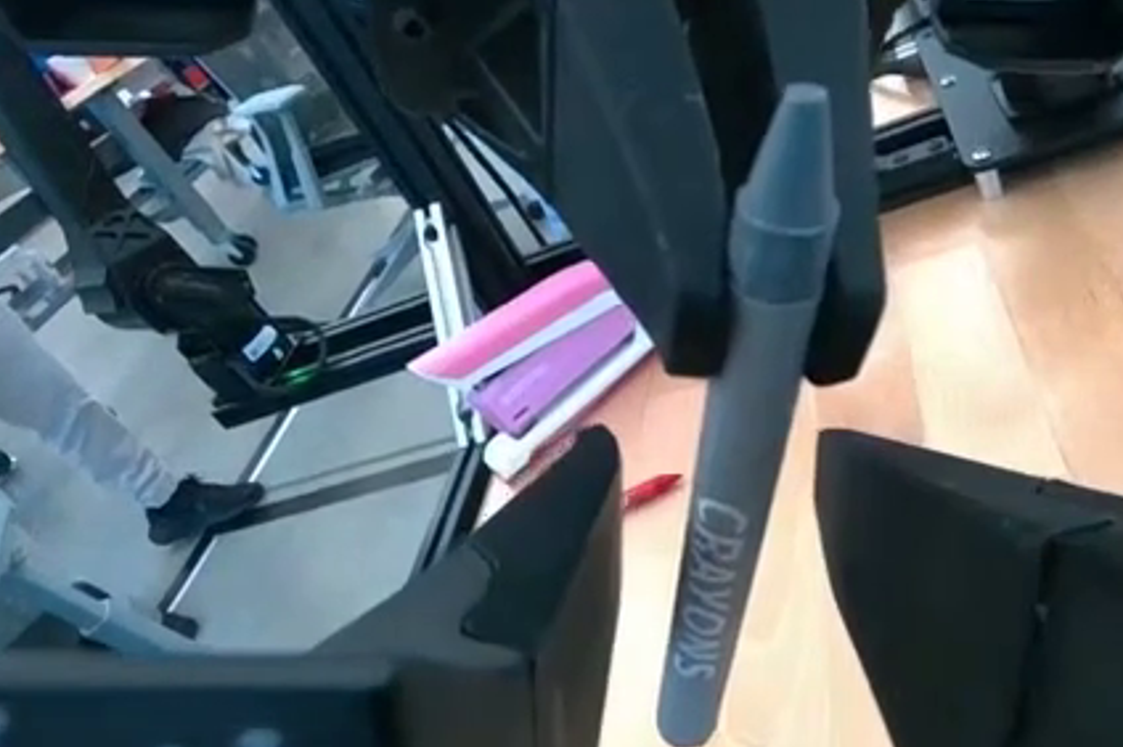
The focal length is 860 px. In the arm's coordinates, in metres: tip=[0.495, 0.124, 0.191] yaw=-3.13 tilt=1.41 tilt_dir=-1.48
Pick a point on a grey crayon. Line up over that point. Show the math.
Grey crayon: pixel (740, 369)
Where the gripper would land: (742, 452)
Offset right in the image ≈ 0.011 m
Offset up in the image ≈ -0.025 m, after correcting for the viewing angle (in raw pixels, the point is above the landing spot)
Image right, in the arm's axes = (cos(yaw), sin(yaw)) = (cos(-3.13), sin(-3.13)) = (-1.000, -0.012)
Image up, in the arm's axes = (-sin(yaw), cos(yaw)) = (0.012, -1.000)
Move = offset right × image right + offset up × image up = 0.011 × (-1.000, -0.012) + (-0.025) × (0.012, -1.000) = (-0.011, 0.025) m
Target = tip + move = (0.495, 0.124) + (-0.011, 0.025) = (0.484, 0.149) m
Length of the move = √((-0.011)² + 0.025²) = 0.027 m
Lined up to begin with (within 0.02 m)? 0.027 ≥ 0.02, so no
